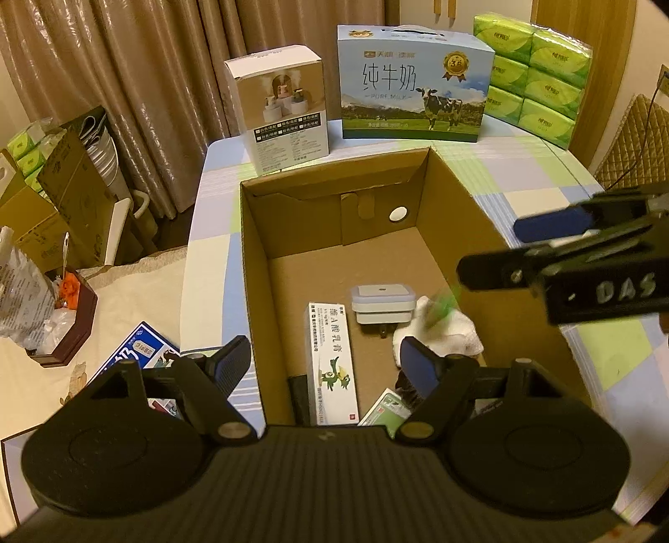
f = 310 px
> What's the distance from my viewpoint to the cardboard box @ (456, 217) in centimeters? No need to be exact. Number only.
30
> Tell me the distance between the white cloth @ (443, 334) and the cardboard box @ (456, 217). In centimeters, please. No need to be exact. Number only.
12
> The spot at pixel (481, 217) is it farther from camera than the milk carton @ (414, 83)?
nope
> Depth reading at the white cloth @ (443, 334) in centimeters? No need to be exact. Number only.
27
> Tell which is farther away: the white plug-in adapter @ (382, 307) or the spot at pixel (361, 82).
spot at pixel (361, 82)
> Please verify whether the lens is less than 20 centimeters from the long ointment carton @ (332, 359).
nope
